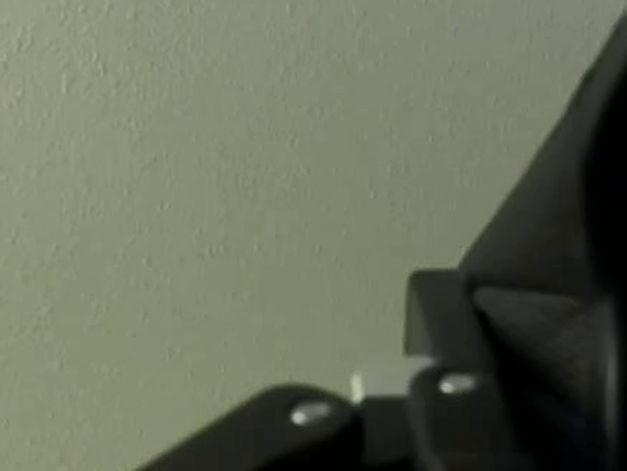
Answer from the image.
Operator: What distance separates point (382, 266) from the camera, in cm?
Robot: 79.0 centimeters
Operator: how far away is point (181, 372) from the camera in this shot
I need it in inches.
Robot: 30.0 inches
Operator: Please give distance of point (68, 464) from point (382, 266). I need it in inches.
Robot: 10.6 inches
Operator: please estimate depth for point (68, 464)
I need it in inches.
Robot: 29.6 inches
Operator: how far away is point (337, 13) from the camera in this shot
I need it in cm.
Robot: 73.5 centimeters
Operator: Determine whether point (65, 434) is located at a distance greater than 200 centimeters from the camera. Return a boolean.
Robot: false
